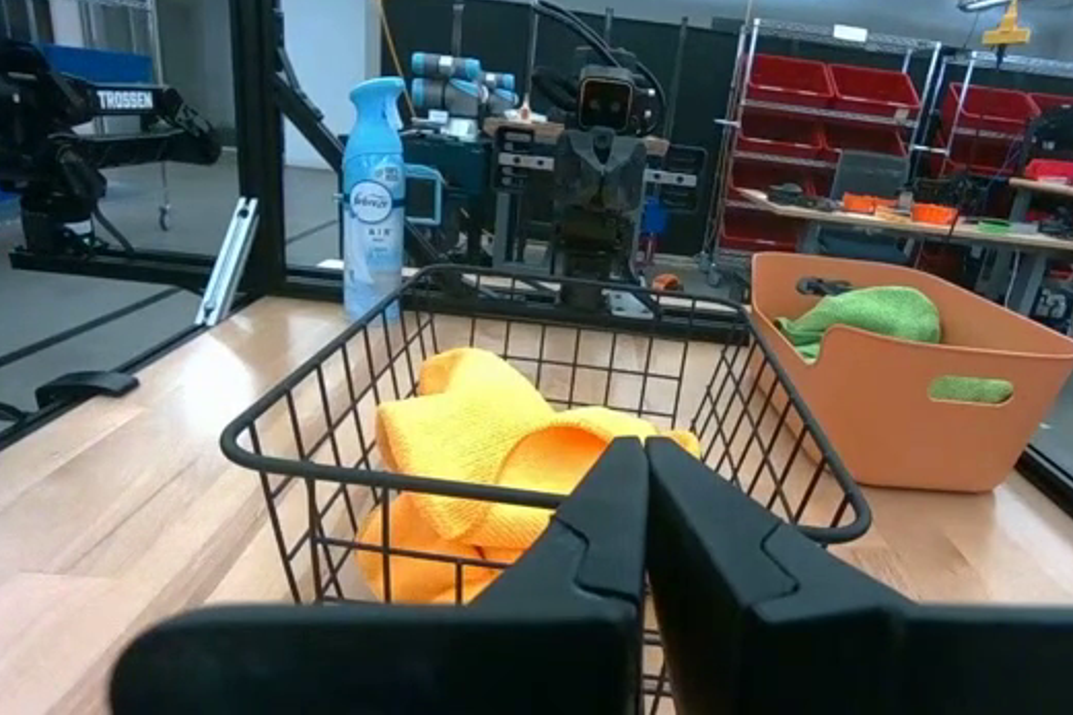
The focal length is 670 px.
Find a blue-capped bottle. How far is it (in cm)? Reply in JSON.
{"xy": [371, 155], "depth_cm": 62.4}
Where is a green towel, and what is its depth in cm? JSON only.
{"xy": [894, 312], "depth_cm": 59.2}
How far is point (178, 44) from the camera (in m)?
3.78
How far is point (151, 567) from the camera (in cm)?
32.6
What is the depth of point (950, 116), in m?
3.76
